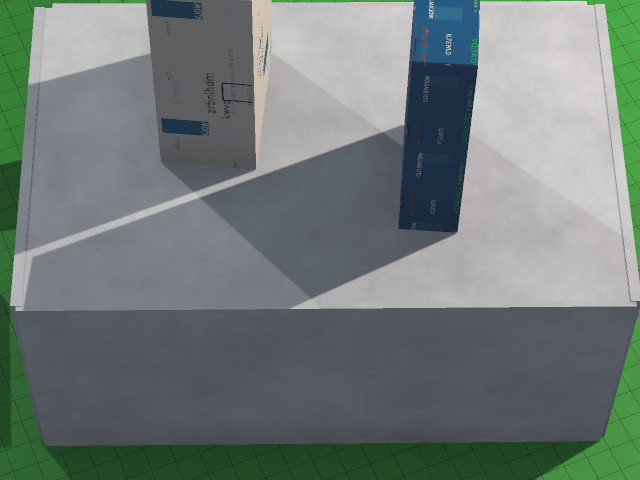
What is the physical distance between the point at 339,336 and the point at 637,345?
0.887ft

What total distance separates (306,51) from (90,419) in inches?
11.26

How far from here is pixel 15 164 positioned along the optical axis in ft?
4.915

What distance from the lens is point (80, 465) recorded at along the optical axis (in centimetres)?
135.9

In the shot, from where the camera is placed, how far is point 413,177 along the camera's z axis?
1.209 meters

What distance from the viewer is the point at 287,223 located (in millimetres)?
1258

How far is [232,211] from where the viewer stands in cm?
126.3

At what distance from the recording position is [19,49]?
5.117ft

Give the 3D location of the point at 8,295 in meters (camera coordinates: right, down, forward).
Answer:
(-0.224, 0.040, 1.434)

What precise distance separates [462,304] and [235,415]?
0.645ft

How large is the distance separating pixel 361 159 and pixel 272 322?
128 mm

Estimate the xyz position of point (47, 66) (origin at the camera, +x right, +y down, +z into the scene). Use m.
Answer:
(-0.181, -0.115, 1.326)

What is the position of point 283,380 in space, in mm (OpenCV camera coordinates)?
(-24, 91, 1297)

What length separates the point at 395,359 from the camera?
4.188 feet

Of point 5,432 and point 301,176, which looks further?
point 5,432

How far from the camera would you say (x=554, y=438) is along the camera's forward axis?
1.370m

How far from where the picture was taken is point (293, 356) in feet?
4.170

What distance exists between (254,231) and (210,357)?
0.087 meters

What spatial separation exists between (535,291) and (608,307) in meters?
0.046
